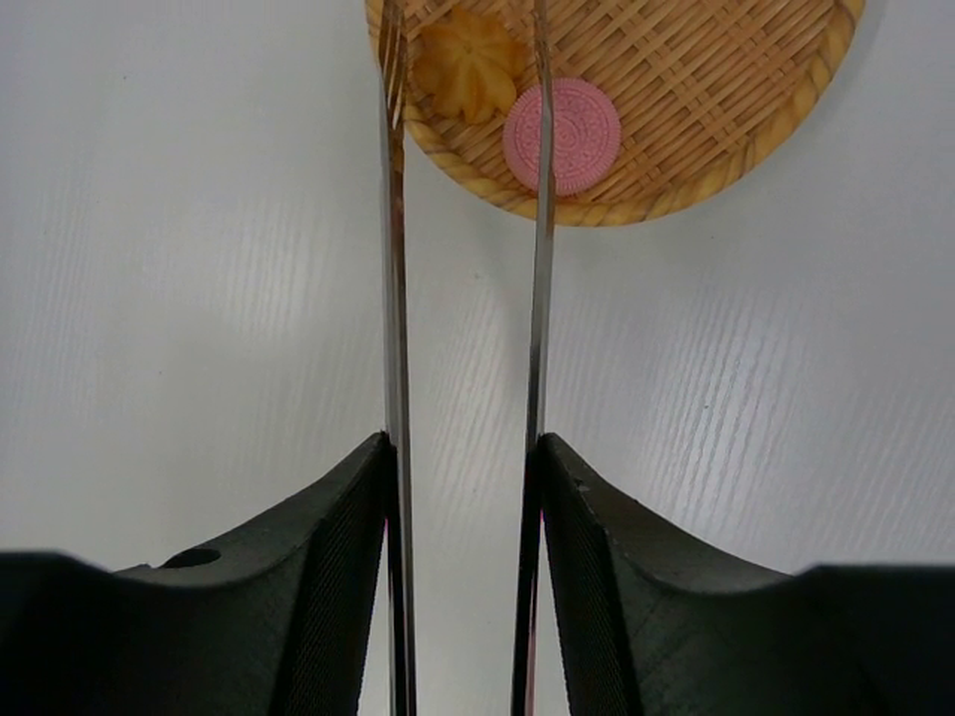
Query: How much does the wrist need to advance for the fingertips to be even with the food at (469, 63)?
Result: Around 14.4 cm.
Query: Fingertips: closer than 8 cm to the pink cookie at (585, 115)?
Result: No.
